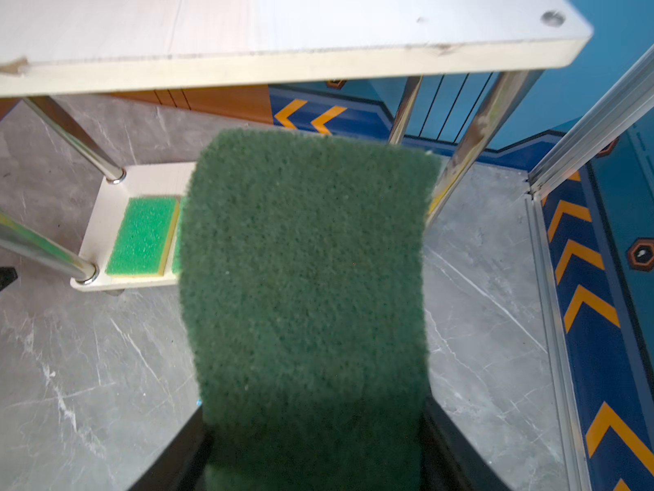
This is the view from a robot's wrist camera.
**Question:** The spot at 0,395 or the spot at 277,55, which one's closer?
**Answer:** The spot at 277,55 is closest.

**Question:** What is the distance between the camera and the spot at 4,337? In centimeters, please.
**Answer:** It's roughly 40.6 centimetres from the lens.

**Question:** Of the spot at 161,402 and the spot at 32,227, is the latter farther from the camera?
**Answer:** Yes

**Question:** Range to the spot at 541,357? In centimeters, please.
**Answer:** Its depth is about 42.1 centimetres.

